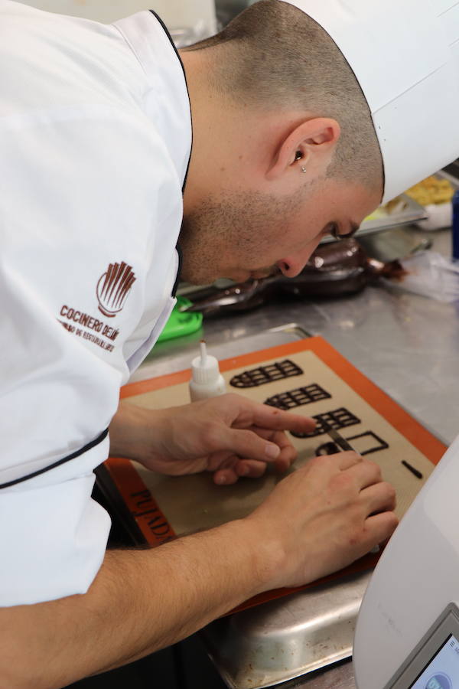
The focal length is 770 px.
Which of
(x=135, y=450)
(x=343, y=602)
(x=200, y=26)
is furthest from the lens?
(x=200, y=26)

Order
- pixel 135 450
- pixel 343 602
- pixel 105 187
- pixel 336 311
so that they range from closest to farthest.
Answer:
pixel 105 187 → pixel 343 602 → pixel 135 450 → pixel 336 311

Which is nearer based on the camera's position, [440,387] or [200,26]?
[440,387]

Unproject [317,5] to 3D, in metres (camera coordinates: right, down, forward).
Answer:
(0.10, -0.37, 0.84)

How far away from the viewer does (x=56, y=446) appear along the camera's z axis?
2.13 ft

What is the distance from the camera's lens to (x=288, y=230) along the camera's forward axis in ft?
3.00

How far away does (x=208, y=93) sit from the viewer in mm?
799

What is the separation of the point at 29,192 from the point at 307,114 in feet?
1.09

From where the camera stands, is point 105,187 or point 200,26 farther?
point 200,26

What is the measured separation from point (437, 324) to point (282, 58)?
0.63m

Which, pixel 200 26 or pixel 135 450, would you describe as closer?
pixel 135 450

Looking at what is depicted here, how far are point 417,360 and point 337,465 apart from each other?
0.36 meters

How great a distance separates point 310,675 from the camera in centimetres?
72

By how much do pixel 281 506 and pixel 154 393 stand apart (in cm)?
38

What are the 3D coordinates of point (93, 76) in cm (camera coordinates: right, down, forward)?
(-12, -24, 69)

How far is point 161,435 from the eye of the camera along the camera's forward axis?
101 centimetres

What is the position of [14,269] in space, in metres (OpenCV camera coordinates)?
(-0.17, -0.06, 0.60)

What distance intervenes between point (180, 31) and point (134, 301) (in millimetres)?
1520

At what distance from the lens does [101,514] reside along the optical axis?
72 cm

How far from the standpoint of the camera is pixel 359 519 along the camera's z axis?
2.78 feet

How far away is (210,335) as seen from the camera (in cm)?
134

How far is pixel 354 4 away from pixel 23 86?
0.39m

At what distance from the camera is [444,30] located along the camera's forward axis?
85 cm
